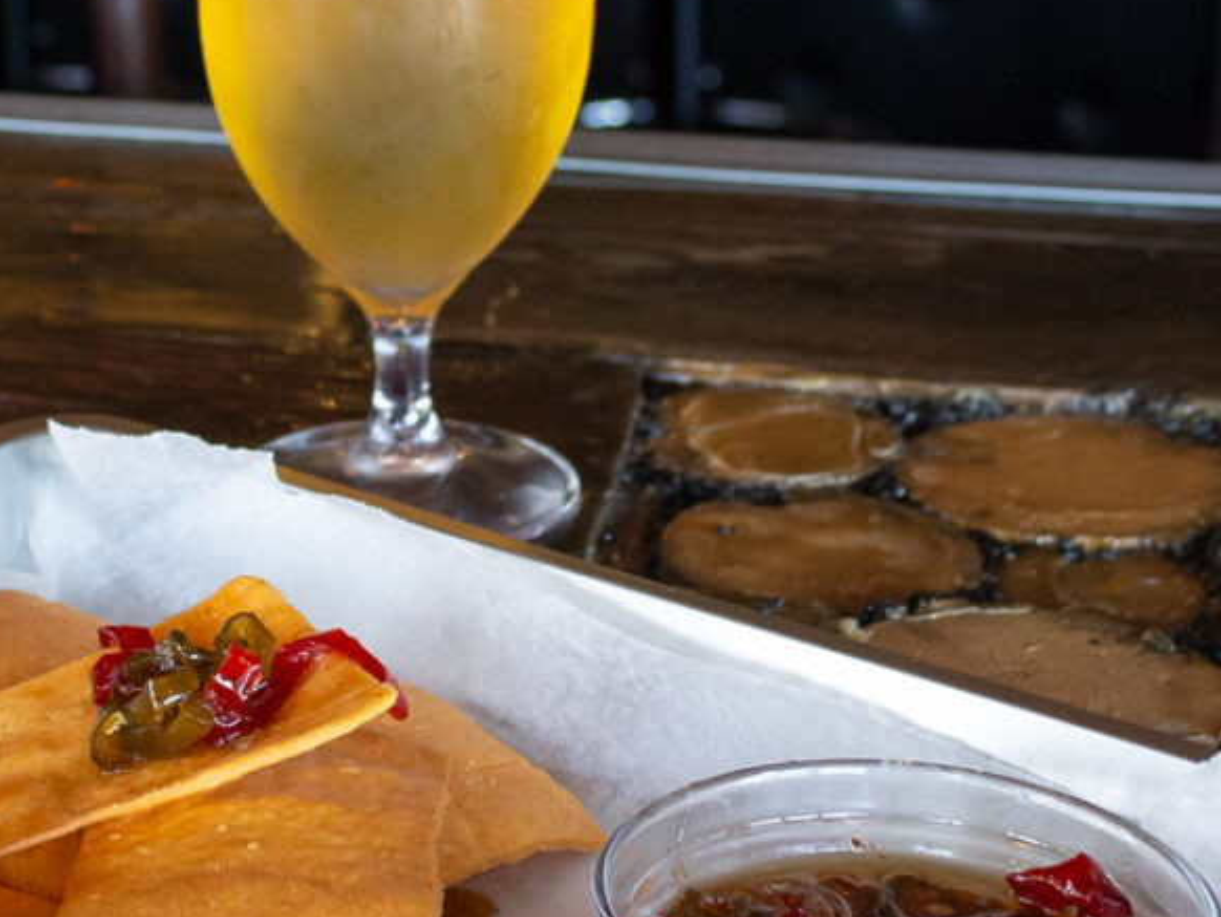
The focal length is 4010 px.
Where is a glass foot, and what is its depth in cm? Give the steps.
Position in the image: (447, 483)
Opposite edges: (265, 445), (582, 498)
Size in pixels = sqrt((582 - 265)^2 + (498 - 445)^2) = 321 px
Actual size ≈ 6.5 cm
Distance from the camera = focal length * actual size / size in pixels = 4010 * 6.5 / 321 = 81.2 cm
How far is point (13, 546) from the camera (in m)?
0.77
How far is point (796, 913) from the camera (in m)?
0.59
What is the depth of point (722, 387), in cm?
88.5
